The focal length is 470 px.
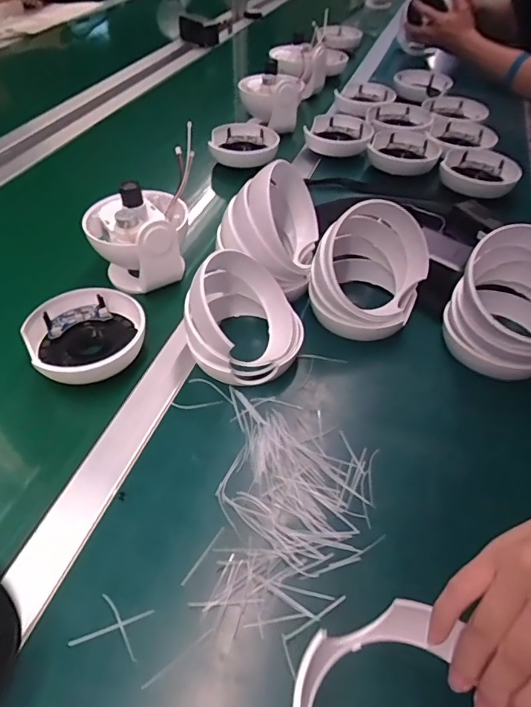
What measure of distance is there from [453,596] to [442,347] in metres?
0.310

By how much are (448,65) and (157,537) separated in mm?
1640

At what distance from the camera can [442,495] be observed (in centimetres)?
38.8

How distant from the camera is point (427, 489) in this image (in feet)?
1.288

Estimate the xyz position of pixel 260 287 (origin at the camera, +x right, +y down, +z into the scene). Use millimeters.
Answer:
(-6, -69, 500)

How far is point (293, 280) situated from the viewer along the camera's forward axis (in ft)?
1.709

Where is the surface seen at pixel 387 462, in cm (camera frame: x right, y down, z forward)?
(10.6, 9.5, 41.1)

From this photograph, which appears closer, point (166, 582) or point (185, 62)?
point (166, 582)

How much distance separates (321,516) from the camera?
37.2 centimetres

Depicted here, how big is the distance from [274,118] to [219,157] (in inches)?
7.55

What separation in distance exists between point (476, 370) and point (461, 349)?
2.7 cm

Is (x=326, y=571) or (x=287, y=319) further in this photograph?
(x=287, y=319)

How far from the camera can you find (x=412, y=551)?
35.4 cm

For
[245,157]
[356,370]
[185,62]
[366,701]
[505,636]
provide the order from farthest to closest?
[185,62]
[245,157]
[356,370]
[366,701]
[505,636]

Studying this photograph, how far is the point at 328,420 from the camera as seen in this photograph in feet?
1.433

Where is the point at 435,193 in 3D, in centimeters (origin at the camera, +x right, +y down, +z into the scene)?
(27.4, -25.8, 76.9)

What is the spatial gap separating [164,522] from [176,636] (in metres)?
0.082

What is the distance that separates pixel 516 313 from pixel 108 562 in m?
0.490

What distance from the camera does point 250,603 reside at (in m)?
0.326

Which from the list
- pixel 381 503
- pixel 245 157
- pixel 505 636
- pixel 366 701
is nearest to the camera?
pixel 505 636

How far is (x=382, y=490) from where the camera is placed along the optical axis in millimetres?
391

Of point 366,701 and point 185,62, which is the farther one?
point 185,62

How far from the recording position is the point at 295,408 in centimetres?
44.7
